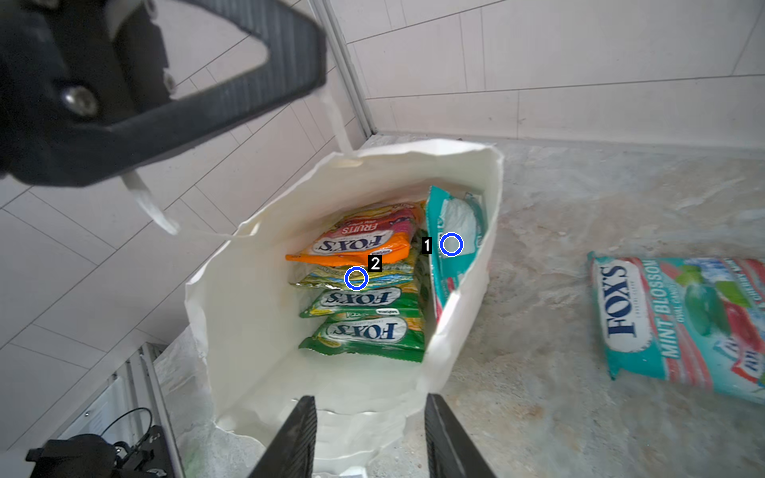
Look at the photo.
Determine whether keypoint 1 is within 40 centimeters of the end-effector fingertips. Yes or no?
yes
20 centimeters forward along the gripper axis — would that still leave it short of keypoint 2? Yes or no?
no
